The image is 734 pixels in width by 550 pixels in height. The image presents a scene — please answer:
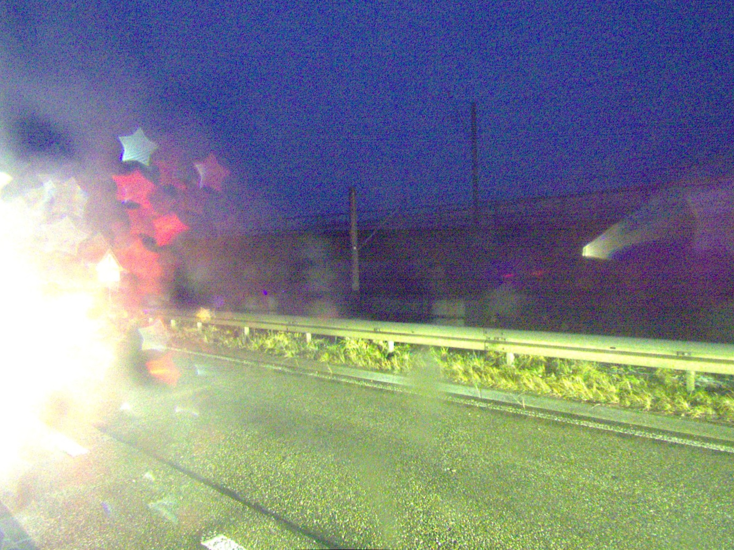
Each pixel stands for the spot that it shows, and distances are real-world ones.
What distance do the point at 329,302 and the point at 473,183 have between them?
15127 millimetres

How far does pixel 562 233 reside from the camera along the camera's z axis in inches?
633

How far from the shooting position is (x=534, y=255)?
1862 cm

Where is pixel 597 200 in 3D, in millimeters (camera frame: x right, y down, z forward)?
(11076, -3464, 22499)

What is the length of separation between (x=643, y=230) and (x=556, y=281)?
950 centimetres

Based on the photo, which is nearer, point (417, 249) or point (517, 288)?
point (417, 249)

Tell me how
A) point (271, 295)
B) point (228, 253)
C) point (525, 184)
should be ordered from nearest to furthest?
1. point (525, 184)
2. point (228, 253)
3. point (271, 295)

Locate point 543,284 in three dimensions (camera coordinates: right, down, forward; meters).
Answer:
(9.19, 0.47, 24.37)

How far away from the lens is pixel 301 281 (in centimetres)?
3761

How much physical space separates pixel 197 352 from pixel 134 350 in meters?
1.49

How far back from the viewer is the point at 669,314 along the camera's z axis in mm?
20681

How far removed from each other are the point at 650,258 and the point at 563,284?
7558mm

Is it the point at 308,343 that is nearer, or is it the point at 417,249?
the point at 308,343

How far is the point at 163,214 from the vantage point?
1629 centimetres

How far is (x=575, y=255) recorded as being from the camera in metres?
17.6

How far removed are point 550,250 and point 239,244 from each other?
18222 millimetres

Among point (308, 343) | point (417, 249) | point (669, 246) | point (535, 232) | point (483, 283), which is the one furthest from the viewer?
point (483, 283)

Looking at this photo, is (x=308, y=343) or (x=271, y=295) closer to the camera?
(x=308, y=343)

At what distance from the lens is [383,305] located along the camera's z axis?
3165 centimetres

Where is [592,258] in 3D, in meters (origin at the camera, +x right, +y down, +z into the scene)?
(8.35, -0.61, 17.32)

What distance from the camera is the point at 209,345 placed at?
372 inches

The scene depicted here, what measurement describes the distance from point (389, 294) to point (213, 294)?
23.7m

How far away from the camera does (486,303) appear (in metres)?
26.5
